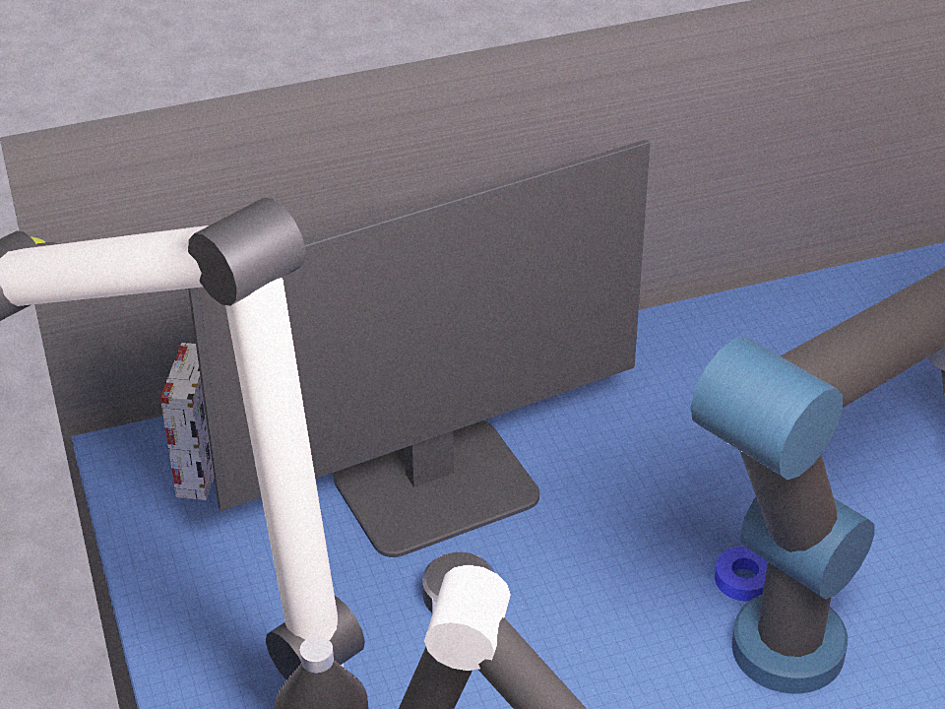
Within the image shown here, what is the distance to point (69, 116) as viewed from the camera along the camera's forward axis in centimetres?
459.1

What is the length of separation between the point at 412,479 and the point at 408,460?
0.96 inches

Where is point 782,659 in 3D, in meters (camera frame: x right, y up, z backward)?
(0.341, -0.335, -2.031)

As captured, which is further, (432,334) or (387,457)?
(387,457)

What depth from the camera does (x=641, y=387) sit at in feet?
7.939

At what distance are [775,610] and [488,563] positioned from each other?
0.342 metres

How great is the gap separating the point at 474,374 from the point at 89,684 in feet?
4.517

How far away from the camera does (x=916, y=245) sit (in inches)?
105.03

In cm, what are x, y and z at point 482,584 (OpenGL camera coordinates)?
(0.8, -18.5, -148.9)

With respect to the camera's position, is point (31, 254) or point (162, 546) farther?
point (162, 546)

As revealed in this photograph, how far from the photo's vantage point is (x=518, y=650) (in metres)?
1.480

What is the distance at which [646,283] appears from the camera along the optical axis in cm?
254.1

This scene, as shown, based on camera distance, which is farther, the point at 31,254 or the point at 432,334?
the point at 432,334

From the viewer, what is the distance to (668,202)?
8.071 ft

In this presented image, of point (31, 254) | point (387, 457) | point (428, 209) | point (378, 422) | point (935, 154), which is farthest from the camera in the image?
point (935, 154)

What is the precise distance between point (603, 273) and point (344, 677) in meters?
0.670

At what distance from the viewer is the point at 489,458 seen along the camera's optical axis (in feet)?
7.569

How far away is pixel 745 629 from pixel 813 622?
91mm

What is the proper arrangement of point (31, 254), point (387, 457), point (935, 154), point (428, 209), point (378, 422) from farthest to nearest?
point (935, 154), point (387, 457), point (378, 422), point (428, 209), point (31, 254)

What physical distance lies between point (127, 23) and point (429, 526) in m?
3.045

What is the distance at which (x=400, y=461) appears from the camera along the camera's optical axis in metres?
2.304

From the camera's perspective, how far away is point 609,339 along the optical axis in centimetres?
225.5

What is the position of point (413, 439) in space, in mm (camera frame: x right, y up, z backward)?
(-70, -102, -2203)
